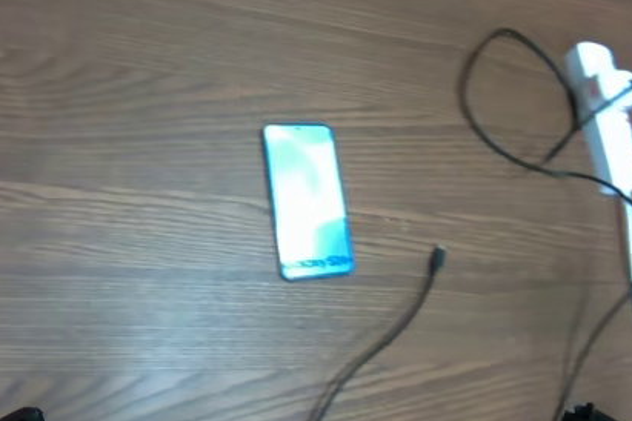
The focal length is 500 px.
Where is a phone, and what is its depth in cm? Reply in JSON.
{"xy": [302, 157], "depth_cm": 49.9}
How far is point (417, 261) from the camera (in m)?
0.533
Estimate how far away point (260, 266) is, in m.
0.472
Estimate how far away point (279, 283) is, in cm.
47.6
